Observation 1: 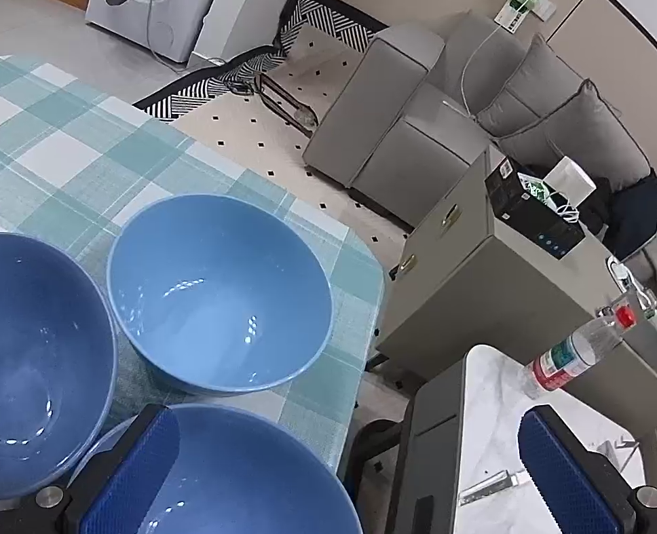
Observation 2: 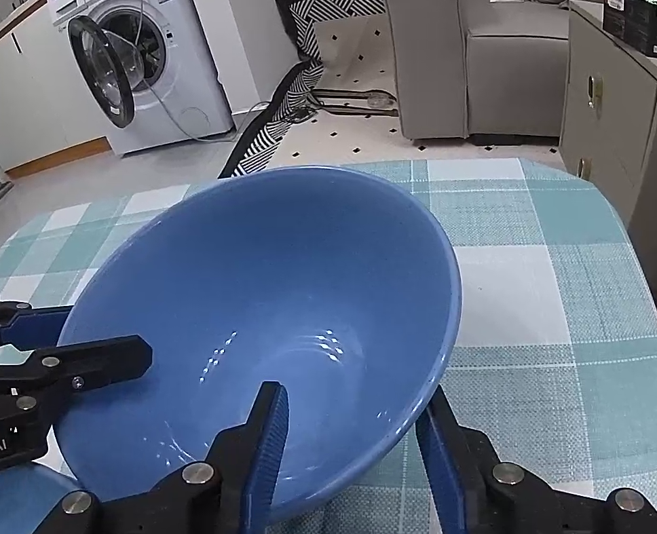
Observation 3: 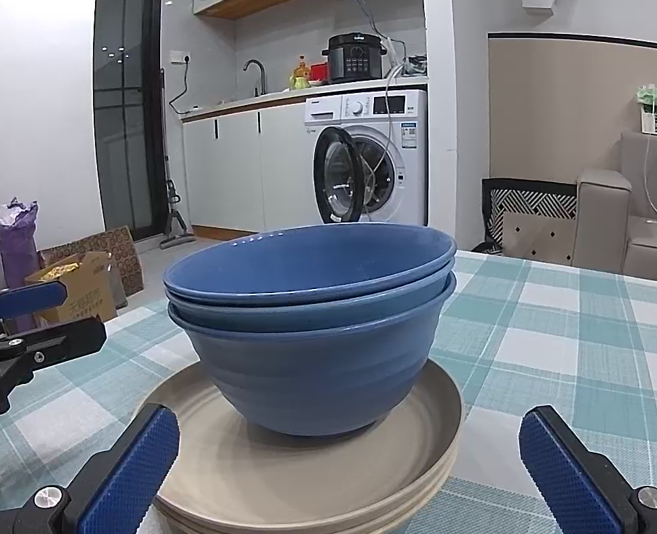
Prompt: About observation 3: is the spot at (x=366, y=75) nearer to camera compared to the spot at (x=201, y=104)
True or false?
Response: true

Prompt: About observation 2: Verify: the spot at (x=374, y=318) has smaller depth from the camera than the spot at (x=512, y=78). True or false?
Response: true

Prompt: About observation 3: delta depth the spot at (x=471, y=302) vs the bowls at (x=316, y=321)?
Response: Depth difference is 11.7in.

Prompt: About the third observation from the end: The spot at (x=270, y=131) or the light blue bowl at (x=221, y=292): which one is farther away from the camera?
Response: The more distant is the spot at (x=270, y=131).

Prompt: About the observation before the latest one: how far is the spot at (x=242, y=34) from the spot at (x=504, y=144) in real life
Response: Best guess: 36.5in.

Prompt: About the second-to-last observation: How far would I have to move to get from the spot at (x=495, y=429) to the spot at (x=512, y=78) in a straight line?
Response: It comes to 39.7in.

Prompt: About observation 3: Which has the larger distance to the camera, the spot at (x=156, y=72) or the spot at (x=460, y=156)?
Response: The farther one is the spot at (x=156, y=72).

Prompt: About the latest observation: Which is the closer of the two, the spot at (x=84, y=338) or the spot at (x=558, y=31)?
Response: The spot at (x=84, y=338), it seems.

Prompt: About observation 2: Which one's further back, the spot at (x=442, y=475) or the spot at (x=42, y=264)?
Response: The spot at (x=42, y=264) is further away.

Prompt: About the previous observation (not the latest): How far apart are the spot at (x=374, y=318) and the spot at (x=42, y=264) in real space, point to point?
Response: Best guess: 15.2in.

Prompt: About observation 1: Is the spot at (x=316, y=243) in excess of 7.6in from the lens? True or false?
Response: true

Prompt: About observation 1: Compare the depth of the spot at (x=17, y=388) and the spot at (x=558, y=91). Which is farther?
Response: My answer is the spot at (x=558, y=91).

